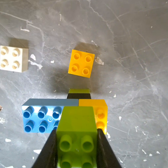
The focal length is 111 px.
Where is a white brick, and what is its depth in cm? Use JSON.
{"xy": [13, 58], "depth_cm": 14.1}
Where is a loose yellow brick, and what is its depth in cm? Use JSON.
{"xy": [80, 63], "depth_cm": 13.4}
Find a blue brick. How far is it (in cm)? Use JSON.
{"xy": [41, 118], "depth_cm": 11.9}
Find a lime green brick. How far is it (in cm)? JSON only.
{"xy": [77, 118], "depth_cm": 9.3}
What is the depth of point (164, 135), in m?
0.17
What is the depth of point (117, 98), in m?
0.17
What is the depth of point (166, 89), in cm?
16.1
